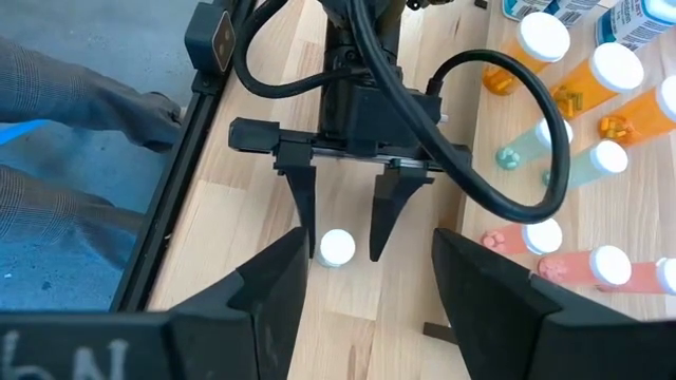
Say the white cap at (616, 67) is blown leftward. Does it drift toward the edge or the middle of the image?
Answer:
the middle
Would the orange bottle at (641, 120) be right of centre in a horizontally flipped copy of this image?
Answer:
no
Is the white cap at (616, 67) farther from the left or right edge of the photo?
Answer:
left
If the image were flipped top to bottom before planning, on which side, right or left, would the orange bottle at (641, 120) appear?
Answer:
right
